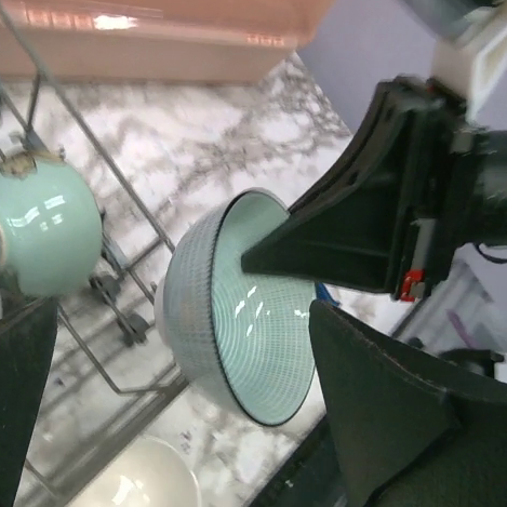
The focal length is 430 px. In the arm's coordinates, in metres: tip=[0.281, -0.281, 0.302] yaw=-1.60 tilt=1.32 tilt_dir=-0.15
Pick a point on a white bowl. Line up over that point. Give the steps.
White bowl: at (148, 477)
Where the gripper would land: (56, 389)
Gap right in the picture ≈ 0.087 m
Gap up in the picture ≈ -0.072 m
Picture right, in the arm's axes = (cos(yaw), sin(yaw)) = (cos(-1.60), sin(-1.60)) = (-0.029, -1.000)
Picture up, in the arm's axes = (-sin(yaw), cos(yaw)) = (1.000, -0.029)
Move = gap right × picture right + gap up × picture up = 0.087 × (-0.029, -1.000) + (-0.072) × (1.000, -0.029) = (-0.075, -0.085) m
Goal = tip + move = (0.281, -0.281) + (-0.075, -0.085) = (0.206, -0.366) m
Length of the move = √((-0.075)² + (-0.085)²) = 0.113 m
Lined up before the move (within 0.02 m)? 0.113 ≥ 0.02, so no
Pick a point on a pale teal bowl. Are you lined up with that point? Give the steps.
Pale teal bowl: at (30, 211)
Where the gripper would land: (56, 389)
Gap right in the picture ≈ -0.052 m
Gap up in the picture ≈ 0.101 m
Picture right, in the arm's axes = (cos(yaw), sin(yaw)) = (cos(-1.60), sin(-1.60)) = (-0.029, -1.000)
Picture up, in the arm's axes = (-sin(yaw), cos(yaw)) = (1.000, -0.029)
Move = gap right × picture right + gap up × picture up = -0.052 × (-0.029, -1.000) + 0.101 × (1.000, -0.029) = (0.103, 0.049) m
Goal = tip + move = (0.281, -0.281) + (0.103, 0.049) = (0.384, -0.232) m
Length of the move = √(0.103² + 0.049²) = 0.114 m
Lined up (within 0.02 m)? 0.114 ≥ 0.02, so no
